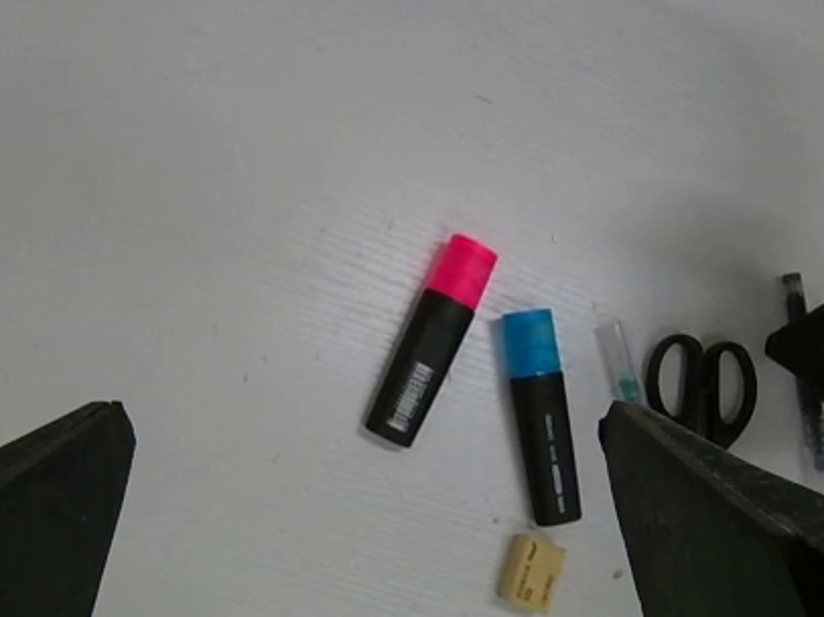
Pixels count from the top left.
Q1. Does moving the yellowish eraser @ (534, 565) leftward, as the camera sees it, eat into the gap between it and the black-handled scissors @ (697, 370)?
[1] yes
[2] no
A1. 2

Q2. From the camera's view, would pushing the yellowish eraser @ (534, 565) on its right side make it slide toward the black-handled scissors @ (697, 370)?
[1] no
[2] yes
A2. 1

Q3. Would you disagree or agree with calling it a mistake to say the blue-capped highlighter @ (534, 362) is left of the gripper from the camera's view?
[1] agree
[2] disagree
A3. 1

